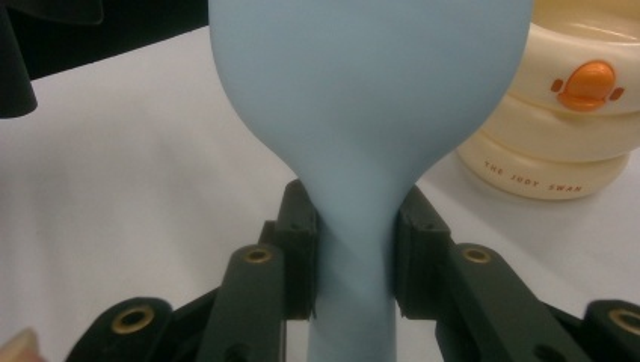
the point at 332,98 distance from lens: 7.0 centimeters
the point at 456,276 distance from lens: 6.4 centimeters
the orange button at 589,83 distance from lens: 14.3 centimeters
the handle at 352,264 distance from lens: 8.1 centimeters
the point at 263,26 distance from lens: 6.3 centimeters
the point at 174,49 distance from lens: 38.3 centimeters
